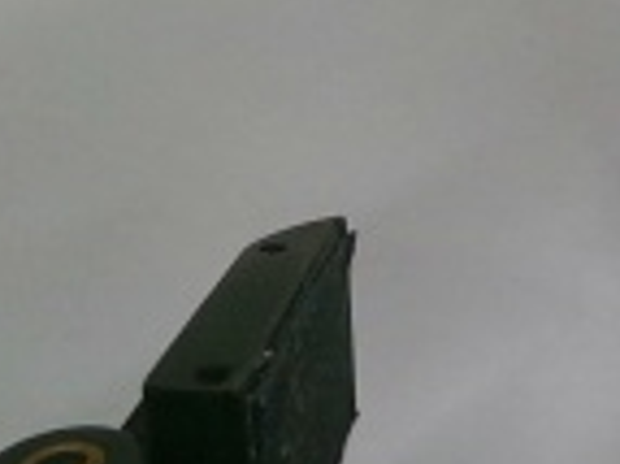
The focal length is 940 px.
### What's the distance from my viewpoint to point x=132, y=223?
182 millimetres.

### I'm wondering how far point x=231, y=453 is from point x=132, y=223.
110 millimetres.

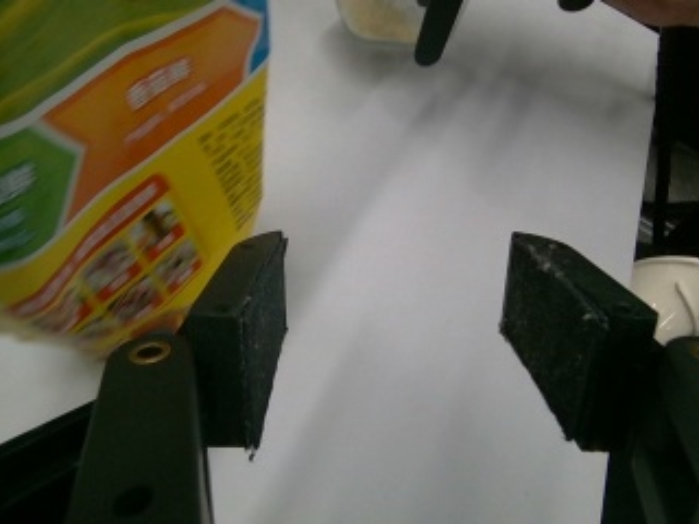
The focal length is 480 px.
### What's the distance from my viewpoint to point x=575, y=311?
78 millimetres.

### I'm wondering how far point x=247, y=169 is from point x=575, y=311.
109 millimetres.

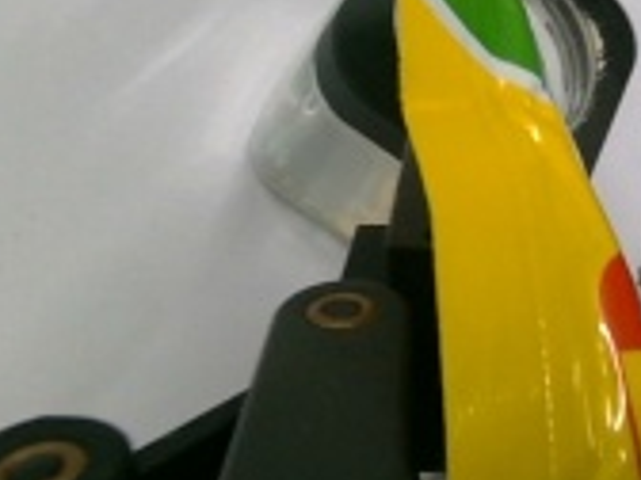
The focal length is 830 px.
### What's the distance from my viewpoint to point x=242, y=173?
258 millimetres.

### I'm wondering how far point x=165, y=13 is from point x=108, y=112.
37 millimetres.

